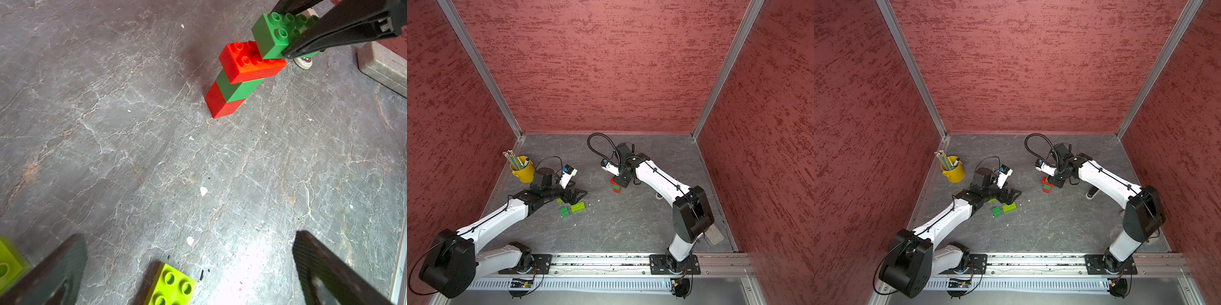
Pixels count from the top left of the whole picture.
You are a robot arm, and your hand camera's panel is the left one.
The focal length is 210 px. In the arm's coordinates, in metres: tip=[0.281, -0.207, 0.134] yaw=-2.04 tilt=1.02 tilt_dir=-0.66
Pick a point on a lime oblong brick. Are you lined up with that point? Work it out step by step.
Lime oblong brick: pixel (171, 290)
Spot straight below the gripper: (151, 247)
Offset right in the image ≈ 0.016 m
Offset up in the image ≈ -0.029 m
Image right, in the arm's axes = (cos(yaw), sin(yaw)) = (cos(-2.04), sin(-2.04)) = (-0.452, -0.892)
Image up, in the arm's axes = (-sin(yaw), cos(yaw)) = (0.892, -0.452)
Move = offset right * image right + offset up * image up = 0.016 * (-0.452, -0.892) + (-0.029) * (0.892, -0.452) = (-0.033, -0.001) m
New position = tip + move = (0.281, -0.207) + (-0.033, -0.001) = (0.248, -0.208) m
Distance to move = sqrt((-0.033)^2 + (-0.001)^2) = 0.033 m
Lined up (within 0.02 m)? 0.033 >= 0.02, so no
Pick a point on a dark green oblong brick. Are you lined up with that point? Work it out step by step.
Dark green oblong brick: pixel (272, 33)
Spot straight below the gripper: (151, 247)
Offset right in the image ≈ 0.071 m
Offset up in the image ≈ 0.148 m
Image right, in the arm's axes = (cos(yaw), sin(yaw)) = (cos(-2.04), sin(-2.04)) = (-0.452, -0.892)
Image up, in the arm's axes = (-sin(yaw), cos(yaw)) = (0.892, -0.452)
Move = offset right * image right + offset up * image up = 0.071 * (-0.452, -0.892) + 0.148 * (0.892, -0.452) = (0.100, -0.130) m
New position = tip + move = (0.281, -0.207) + (0.100, -0.130) = (0.381, -0.337) m
Distance to move = sqrt(0.100^2 + (-0.130)^2) = 0.164 m
Lined up (within 0.02 m)? 0.164 >= 0.02, so no
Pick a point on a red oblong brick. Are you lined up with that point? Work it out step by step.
Red oblong brick: pixel (248, 64)
Spot straight below the gripper: (151, 247)
Offset right in the image ≈ 0.064 m
Offset up in the image ≈ 0.139 m
Image right, in the arm's axes = (cos(yaw), sin(yaw)) = (cos(-2.04), sin(-2.04)) = (-0.452, -0.892)
Image up, in the arm's axes = (-sin(yaw), cos(yaw)) = (0.892, -0.452)
Move = offset right * image right + offset up * image up = 0.064 * (-0.452, -0.892) + 0.139 * (0.892, -0.452) = (0.095, -0.120) m
New position = tip + move = (0.281, -0.207) + (0.095, -0.120) = (0.376, -0.327) m
Distance to move = sqrt(0.095^2 + (-0.120)^2) = 0.153 m
Lined up (within 0.02 m)? 0.153 >= 0.02, so no
